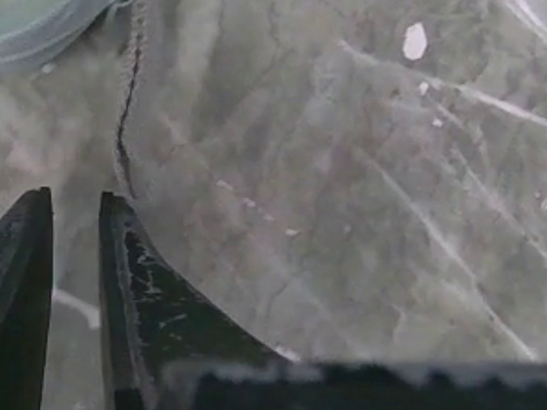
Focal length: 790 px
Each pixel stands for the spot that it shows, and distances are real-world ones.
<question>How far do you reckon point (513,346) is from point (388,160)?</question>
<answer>Roughly 46 mm.</answer>
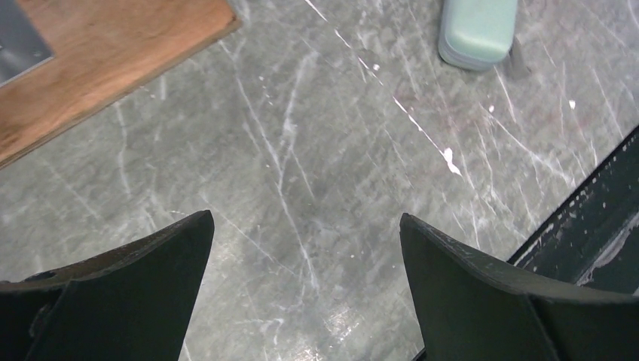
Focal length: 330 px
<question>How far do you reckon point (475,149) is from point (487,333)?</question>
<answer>Roughly 331 mm.</answer>
